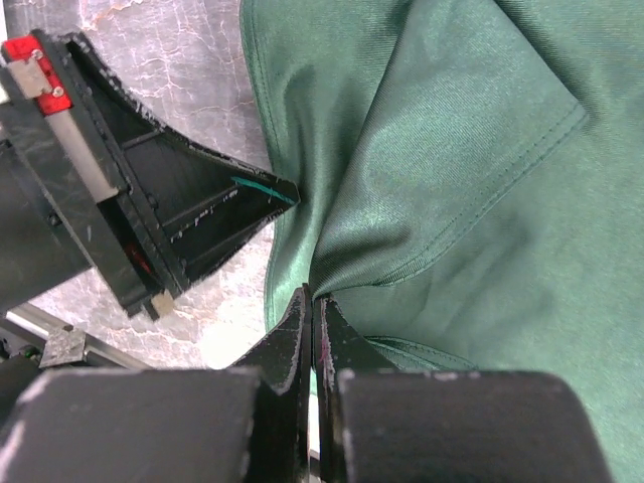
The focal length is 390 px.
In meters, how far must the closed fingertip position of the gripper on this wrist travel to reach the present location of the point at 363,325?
0.080

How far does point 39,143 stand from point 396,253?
0.132 m

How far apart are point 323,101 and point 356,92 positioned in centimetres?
1.7

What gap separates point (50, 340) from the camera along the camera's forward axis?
1.188 feet

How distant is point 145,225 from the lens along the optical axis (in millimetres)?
142

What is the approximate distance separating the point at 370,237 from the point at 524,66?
0.092 meters

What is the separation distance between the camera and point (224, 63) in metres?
0.213

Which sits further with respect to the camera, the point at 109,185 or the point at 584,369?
the point at 584,369

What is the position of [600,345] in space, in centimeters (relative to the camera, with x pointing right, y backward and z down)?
(13.3, -18.5, 4.9)

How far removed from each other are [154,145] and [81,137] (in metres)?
0.030

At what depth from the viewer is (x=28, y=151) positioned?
0.365ft

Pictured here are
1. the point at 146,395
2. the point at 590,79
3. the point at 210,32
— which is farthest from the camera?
the point at 210,32

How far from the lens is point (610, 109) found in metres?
0.155

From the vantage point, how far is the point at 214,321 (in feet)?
0.900

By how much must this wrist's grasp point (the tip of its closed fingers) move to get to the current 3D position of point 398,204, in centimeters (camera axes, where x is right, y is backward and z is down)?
(3.5, -1.8, -3.7)

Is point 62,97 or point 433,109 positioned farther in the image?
point 433,109

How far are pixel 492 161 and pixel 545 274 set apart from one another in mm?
63

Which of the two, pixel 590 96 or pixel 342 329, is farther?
pixel 590 96

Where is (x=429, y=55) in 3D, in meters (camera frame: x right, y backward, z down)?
(0.045, -0.161, -0.077)

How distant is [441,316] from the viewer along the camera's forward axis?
21.4cm

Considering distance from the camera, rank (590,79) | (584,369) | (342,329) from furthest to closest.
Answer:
(584,369)
(590,79)
(342,329)

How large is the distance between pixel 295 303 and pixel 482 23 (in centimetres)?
13.1

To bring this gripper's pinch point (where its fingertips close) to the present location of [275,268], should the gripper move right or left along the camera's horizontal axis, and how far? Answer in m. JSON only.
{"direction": "left", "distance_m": 0.024}

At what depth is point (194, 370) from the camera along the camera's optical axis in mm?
35

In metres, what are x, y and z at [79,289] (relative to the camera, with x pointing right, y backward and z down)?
(-0.200, -0.325, 0.039)

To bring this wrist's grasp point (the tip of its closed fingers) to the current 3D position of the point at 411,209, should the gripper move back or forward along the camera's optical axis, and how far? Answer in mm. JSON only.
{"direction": "forward", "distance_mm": 20}

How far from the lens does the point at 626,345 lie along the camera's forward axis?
0.180 meters
